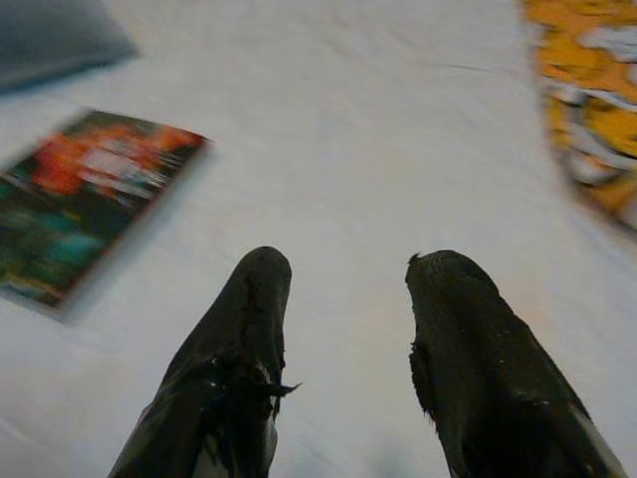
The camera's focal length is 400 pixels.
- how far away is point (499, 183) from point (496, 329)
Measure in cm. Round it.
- approximately 35 cm
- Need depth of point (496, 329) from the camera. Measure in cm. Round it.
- approximately 7 cm
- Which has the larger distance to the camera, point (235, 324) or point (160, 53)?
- point (160, 53)
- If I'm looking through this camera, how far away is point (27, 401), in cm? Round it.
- approximately 25 cm
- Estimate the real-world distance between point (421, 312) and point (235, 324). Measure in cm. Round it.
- approximately 4 cm
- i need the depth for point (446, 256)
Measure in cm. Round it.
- approximately 9 cm
